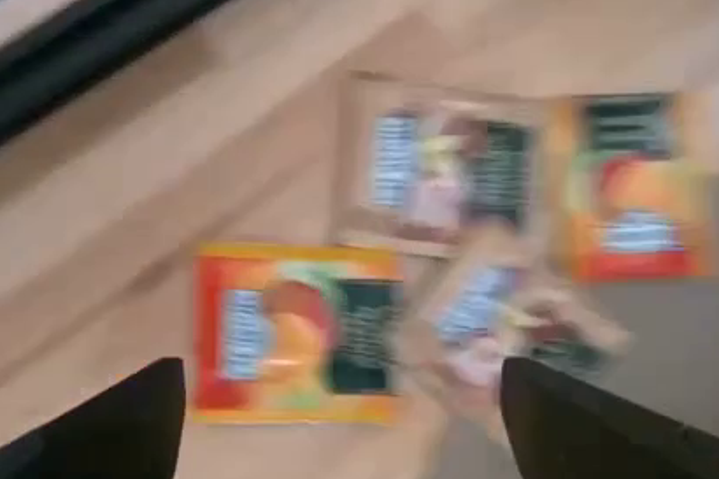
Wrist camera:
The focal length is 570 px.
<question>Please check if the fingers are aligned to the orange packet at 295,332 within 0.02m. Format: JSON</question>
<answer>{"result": false}</answer>
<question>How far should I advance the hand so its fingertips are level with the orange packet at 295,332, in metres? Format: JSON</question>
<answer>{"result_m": 0.093}</answer>
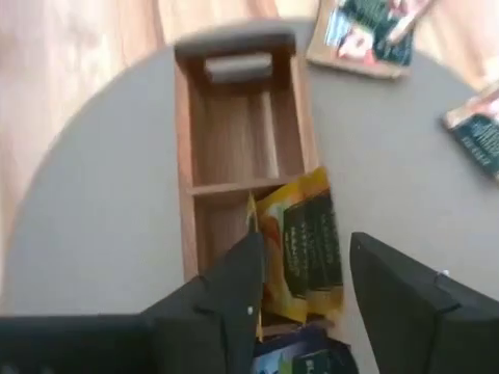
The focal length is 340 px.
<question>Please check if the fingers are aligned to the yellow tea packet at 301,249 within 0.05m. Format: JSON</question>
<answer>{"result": true}</answer>
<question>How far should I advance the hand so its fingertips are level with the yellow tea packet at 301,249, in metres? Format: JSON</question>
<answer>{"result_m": 0.041}</answer>
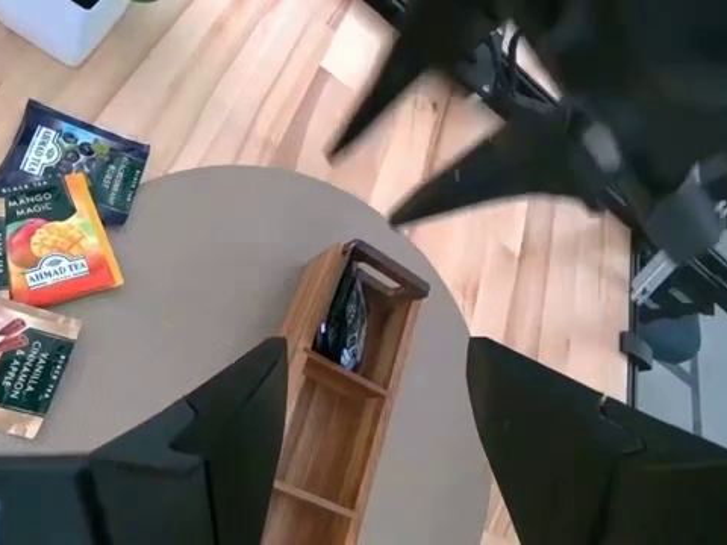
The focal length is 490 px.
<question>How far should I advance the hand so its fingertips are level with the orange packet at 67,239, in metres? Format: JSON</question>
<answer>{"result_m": 0.185}</answer>
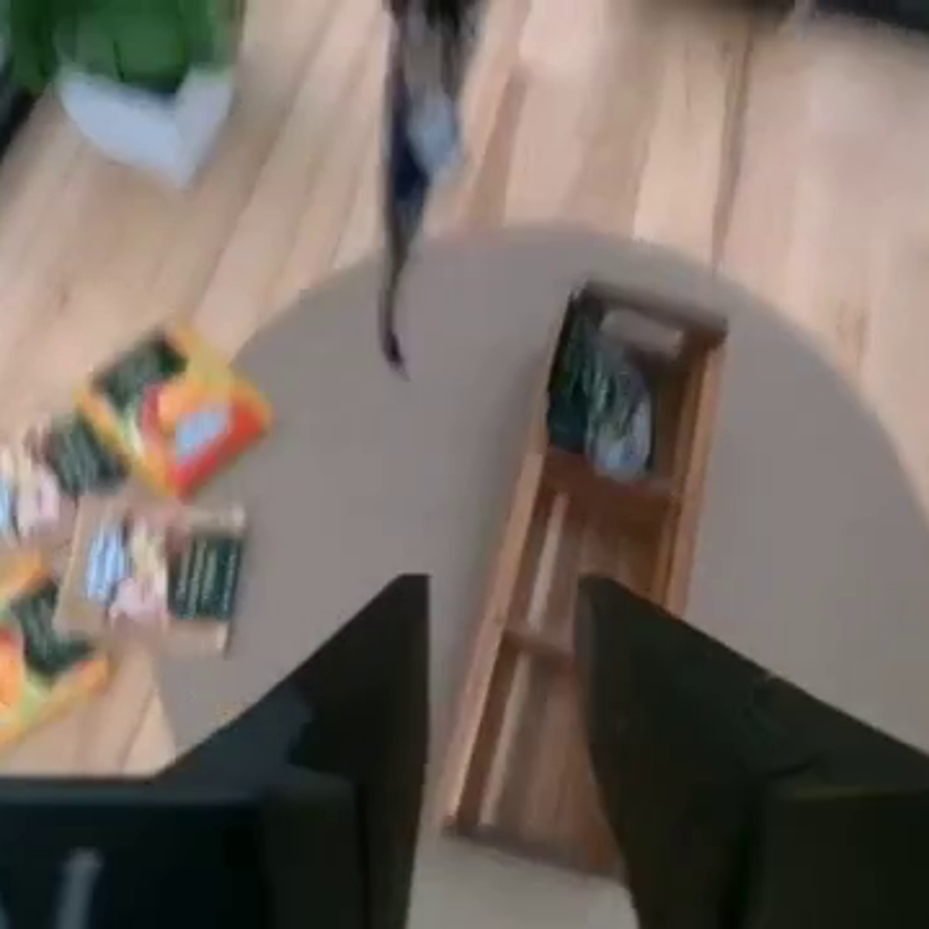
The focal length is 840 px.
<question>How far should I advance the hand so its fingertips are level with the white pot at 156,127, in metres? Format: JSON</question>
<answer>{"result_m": 0.340}</answer>
